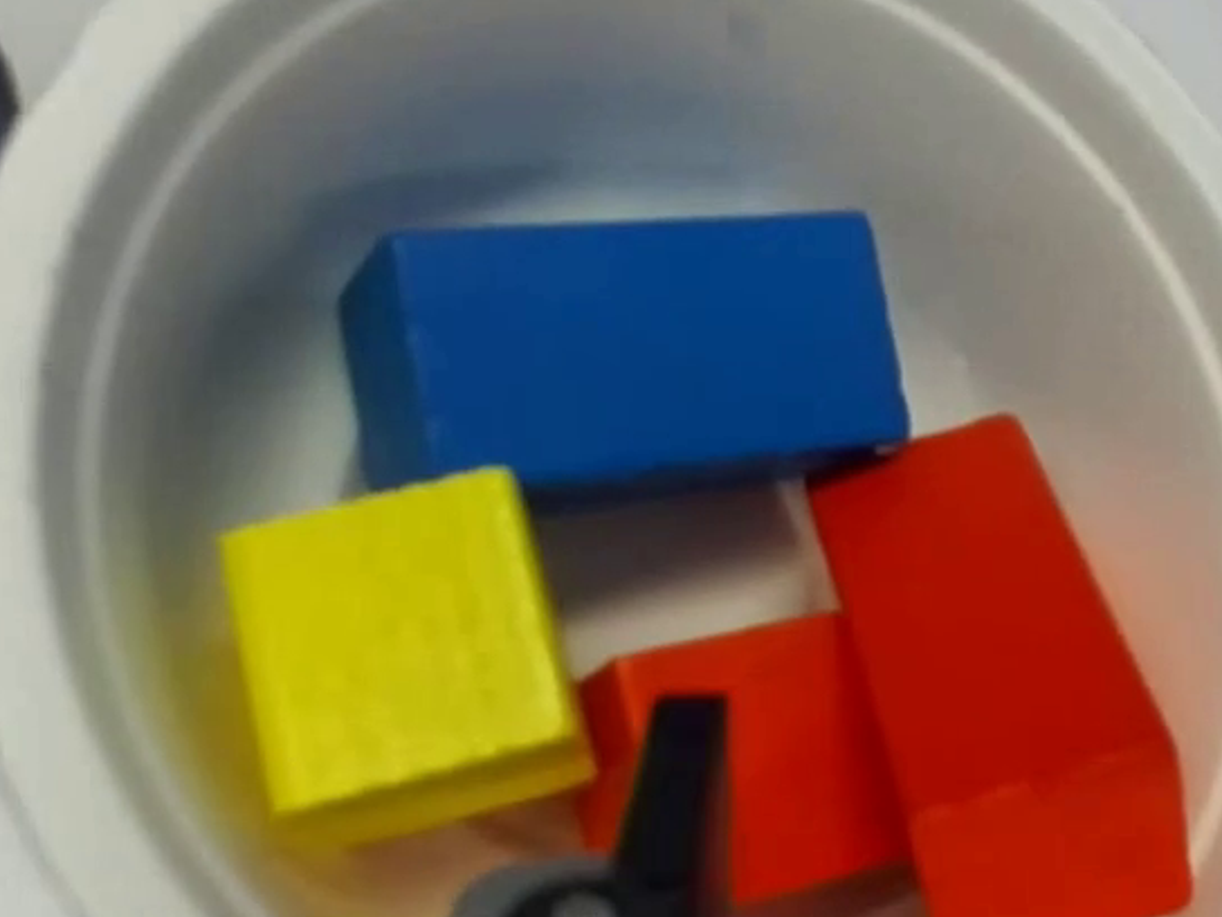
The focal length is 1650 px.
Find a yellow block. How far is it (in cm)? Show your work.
Location: (400, 652)
Endpoints: (349, 502), (435, 828)
Span in pixels = sqrt((435 - 349)^2 + (828 - 502)^2) = 337 px
True span ≈ 3.5 cm
Distance from the camera = focal length * true span / span in pixels = 1650 * 3.5 / 337 = 17.1 cm
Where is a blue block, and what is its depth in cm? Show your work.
Location: (634, 344)
Endpoints: (346, 367), (894, 342)
Span in pixels = sqrt((894 - 346)^2 + (367 - 342)^2) = 549 px
True span ≈ 6.5 cm
Distance from the camera = focal length * true span / span in pixels = 1650 * 6.5 / 549 = 19.5 cm
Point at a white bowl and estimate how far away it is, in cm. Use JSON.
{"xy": [21, 495], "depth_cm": 14.3}
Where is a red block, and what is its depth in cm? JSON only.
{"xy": [1009, 700], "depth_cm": 18.2}
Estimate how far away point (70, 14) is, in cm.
20.8
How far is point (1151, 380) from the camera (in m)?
0.214
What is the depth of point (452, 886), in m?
0.188
